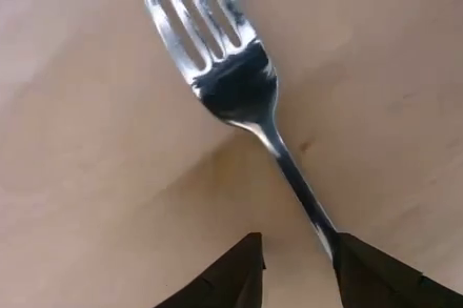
The TCP must translate sideways to align with the fork handle located at <294, 184>, by 3 millimeters left.
To point right at the fork handle located at <294, 184>, the image-frame shift for the gripper is up.
